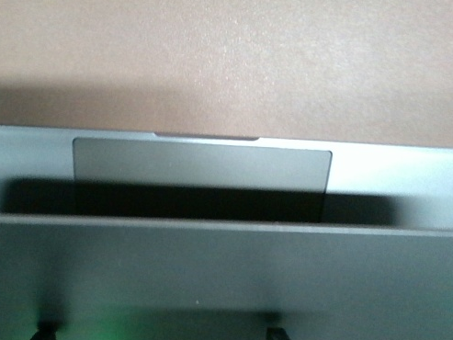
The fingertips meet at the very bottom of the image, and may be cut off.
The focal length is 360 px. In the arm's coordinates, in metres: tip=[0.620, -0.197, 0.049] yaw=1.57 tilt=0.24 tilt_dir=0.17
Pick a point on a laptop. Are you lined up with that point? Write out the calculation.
Laptop: pixel (165, 304)
Where the gripper would land: (163, 337)
Error right in the picture ≈ 0.003 m
Error up in the picture ≈ 0.032 m
Picture right, in the arm's axes = (cos(yaw), sin(yaw)) = (cos(1.57), sin(1.57)) = (0.001, 1.000)
Picture up, in the arm's axes = (-sin(yaw), cos(yaw)) = (-1.000, 0.001)
Move = error right × picture right + error up × picture up = 0.003 × (0.001, 1.000) + 0.032 × (-1.000, 0.001) = (-0.032, 0.003) m
Goal = tip + move = (0.620, -0.197) + (-0.032, 0.003) = (0.588, -0.194) m
Length of the move = √((-0.032)² + 0.003²) = 0.032 m
Lined up (within 0.02 m)? 0.032 ≥ 0.02, so no
